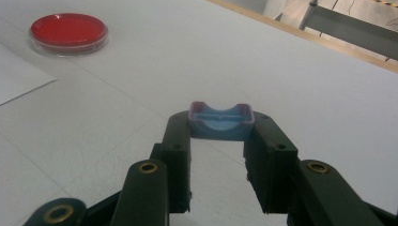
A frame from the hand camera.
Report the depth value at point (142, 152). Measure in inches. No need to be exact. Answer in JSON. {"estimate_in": 7}
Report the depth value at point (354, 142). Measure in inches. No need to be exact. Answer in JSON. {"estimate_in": 9}
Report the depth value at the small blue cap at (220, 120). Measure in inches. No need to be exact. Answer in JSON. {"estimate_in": 3}
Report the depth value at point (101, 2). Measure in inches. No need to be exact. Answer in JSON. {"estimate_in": 14}
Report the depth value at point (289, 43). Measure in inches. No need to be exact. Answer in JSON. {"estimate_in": 14}
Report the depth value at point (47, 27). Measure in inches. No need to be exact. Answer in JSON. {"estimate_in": 10}
